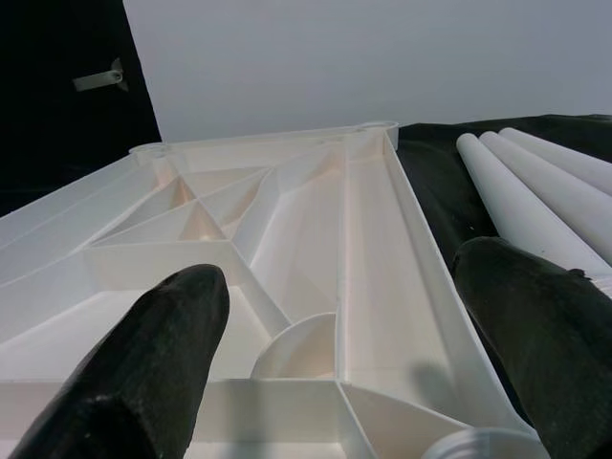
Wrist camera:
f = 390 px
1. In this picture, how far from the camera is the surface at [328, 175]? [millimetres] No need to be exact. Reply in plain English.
In camera coordinates, the surface at [328, 175] has a depth of 436 mm.
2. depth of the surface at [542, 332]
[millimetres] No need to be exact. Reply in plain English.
Looking through the camera, the surface at [542, 332] is about 69 mm away.
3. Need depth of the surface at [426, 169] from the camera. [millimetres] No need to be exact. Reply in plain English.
From the lens, the surface at [426, 169] is about 401 mm away.
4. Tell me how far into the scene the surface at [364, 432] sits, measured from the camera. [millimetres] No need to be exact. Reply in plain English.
From where the picture was taken, the surface at [364, 432] is about 119 mm away.
